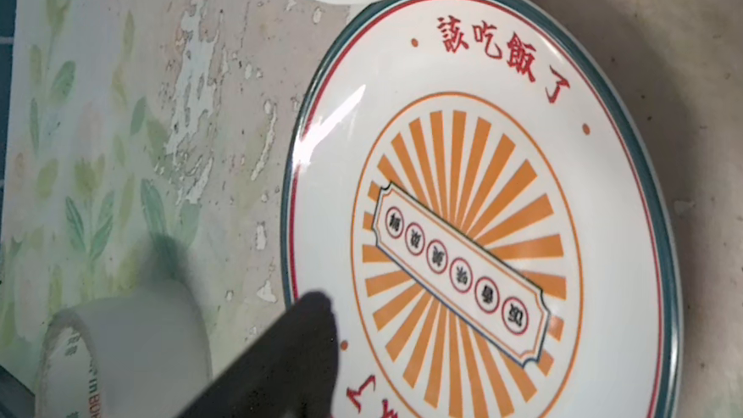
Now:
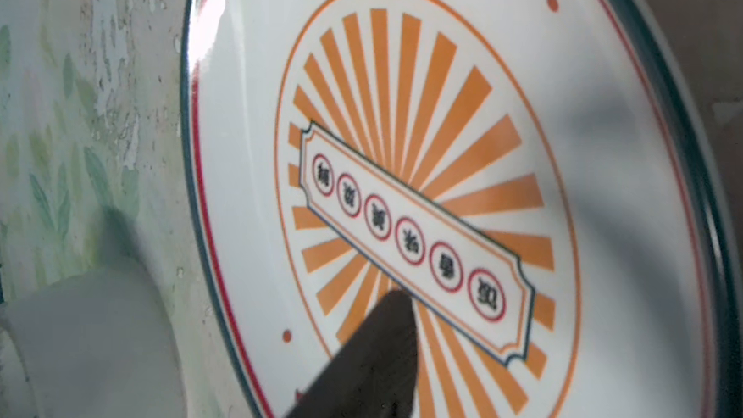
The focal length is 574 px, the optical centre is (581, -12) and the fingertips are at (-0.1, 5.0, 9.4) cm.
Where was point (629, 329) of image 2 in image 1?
[613, 337]
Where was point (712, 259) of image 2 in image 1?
[667, 297]
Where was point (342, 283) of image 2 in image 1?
[397, 305]
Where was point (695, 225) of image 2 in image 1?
[659, 275]
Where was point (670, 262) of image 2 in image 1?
[644, 298]
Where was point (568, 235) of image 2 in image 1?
[578, 276]
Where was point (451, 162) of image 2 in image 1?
[501, 221]
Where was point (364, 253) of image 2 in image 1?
[421, 282]
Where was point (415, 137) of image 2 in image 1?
[476, 202]
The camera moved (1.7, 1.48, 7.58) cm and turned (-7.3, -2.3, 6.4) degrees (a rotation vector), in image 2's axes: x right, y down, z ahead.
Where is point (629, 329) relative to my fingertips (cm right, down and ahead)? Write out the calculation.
Match in image 1: (613, 337)
Lens distortion: small, but non-square pixels can throw off triangulation
Depth by eye ≈ 10.4 cm
Right of the camera ≈ 0.9 cm
Down from the camera ≈ 5.8 cm
From the fingertips = (right, down, depth) - fingertips = (0.9, 5.8, 10.4) - (-0.1, 5.0, 9.4) = (1.0, 0.8, 1.0) cm
Between the fingers? maybe
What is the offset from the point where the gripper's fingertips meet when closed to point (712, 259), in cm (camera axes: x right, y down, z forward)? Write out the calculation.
Match in image 1: (667, 297)
Lens distortion: small, but non-square pixels can throw off triangulation
Depth by eye ≈ 8.4 cm
Right of the camera ≈ 1.9 cm
Down from the camera ≈ 3.7 cm
From the fingertips = (right, down, depth) - fingertips = (1.9, 3.7, 8.4) - (-0.1, 5.0, 9.4) = (2.0, -1.3, -1.0) cm
Between the fingers? maybe
